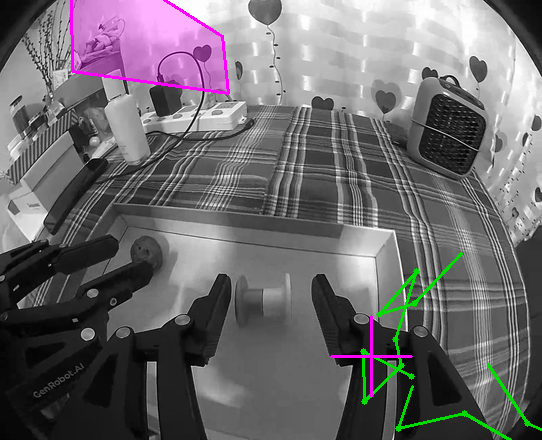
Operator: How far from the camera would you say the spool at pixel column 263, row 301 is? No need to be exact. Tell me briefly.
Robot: Roughly 111mm.
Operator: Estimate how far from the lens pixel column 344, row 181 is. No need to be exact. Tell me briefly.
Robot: Around 205mm.
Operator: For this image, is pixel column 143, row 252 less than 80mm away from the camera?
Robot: no
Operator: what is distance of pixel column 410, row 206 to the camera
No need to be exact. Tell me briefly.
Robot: Pixel column 410, row 206 sits about 182mm away.
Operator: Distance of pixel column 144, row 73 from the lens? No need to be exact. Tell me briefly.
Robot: 340mm, roughly.
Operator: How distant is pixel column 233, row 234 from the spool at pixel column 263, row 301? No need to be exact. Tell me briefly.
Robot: Somewhere around 61mm.
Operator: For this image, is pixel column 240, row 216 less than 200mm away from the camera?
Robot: yes
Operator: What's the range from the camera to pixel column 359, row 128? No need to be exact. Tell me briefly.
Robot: Pixel column 359, row 128 sits about 289mm away.
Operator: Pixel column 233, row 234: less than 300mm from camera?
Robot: yes
